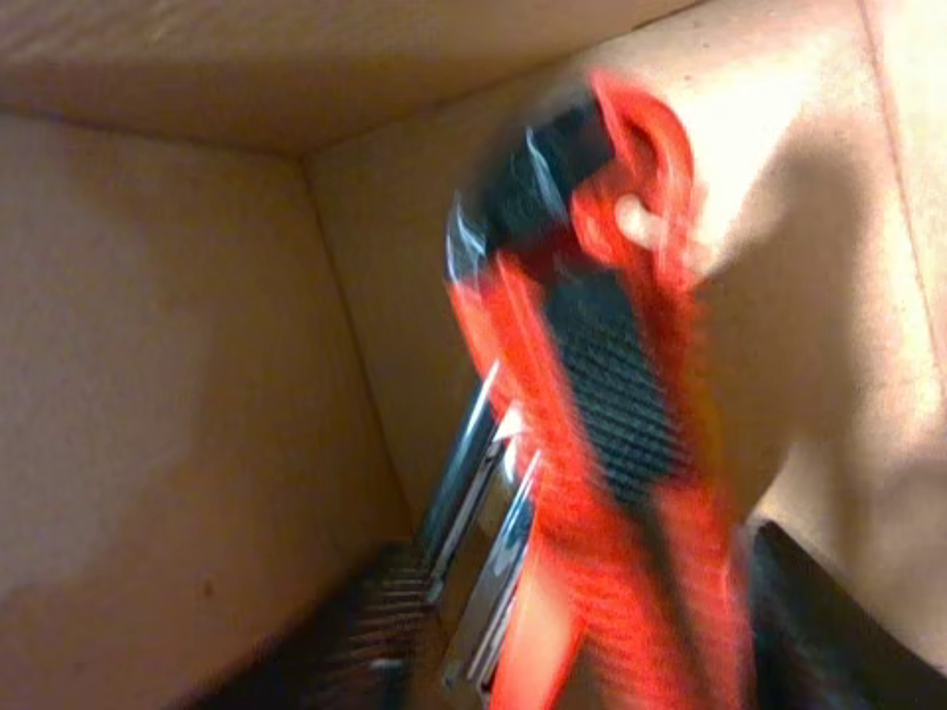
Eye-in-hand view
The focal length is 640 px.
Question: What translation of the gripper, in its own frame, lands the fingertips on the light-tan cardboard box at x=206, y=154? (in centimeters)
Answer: left: 7.6 cm; up: 5.3 cm; forward: 6.7 cm

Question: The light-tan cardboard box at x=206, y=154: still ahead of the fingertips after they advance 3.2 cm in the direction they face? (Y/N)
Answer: Y

